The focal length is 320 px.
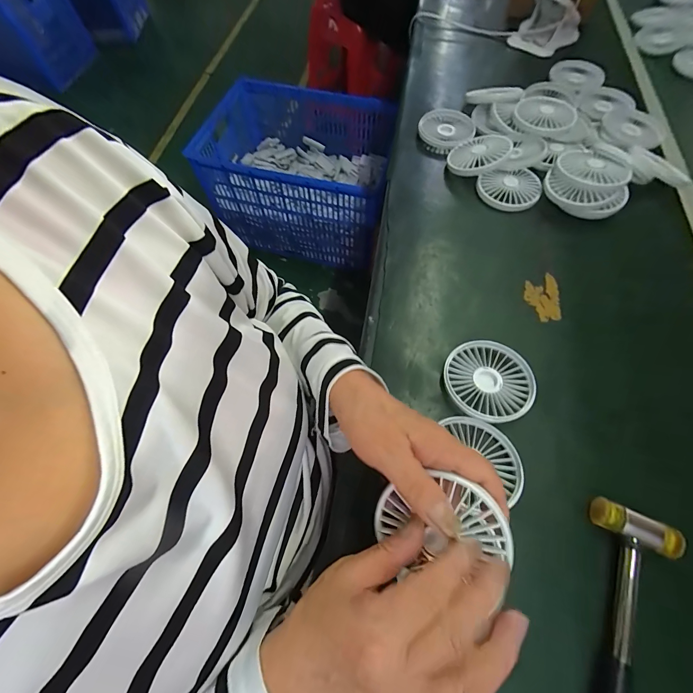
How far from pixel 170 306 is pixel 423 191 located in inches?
16.07

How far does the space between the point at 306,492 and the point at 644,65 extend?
1082 mm

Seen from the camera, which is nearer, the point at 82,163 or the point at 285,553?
the point at 82,163

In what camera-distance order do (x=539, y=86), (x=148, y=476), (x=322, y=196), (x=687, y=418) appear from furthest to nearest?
1. (x=322, y=196)
2. (x=539, y=86)
3. (x=687, y=418)
4. (x=148, y=476)

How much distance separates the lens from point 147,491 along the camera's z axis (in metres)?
0.161

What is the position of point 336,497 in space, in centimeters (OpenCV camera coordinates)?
(-1.0, 15.2, 32.4)

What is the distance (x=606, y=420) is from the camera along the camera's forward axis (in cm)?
32.6

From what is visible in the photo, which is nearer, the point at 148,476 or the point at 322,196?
the point at 148,476

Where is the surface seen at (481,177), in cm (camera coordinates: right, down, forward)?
(19.3, -24.3, 46.0)

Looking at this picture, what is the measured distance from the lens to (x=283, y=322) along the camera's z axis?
320 millimetres

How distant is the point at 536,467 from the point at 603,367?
14.2 cm

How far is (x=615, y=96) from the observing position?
1.778 ft

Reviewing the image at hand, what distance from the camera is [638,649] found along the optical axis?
17.46 inches

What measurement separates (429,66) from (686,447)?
724mm

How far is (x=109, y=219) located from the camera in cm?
17.2

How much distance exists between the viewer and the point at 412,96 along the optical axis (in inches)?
22.50

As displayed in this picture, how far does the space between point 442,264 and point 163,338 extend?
343 millimetres

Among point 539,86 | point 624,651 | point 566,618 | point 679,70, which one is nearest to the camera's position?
point 624,651

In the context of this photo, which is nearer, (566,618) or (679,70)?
(566,618)

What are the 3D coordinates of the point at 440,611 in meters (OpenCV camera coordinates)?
(0.051, 0.143, 0.174)

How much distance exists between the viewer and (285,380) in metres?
0.261

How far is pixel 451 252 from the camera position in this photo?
0.427 m

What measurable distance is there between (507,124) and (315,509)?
0.610 m
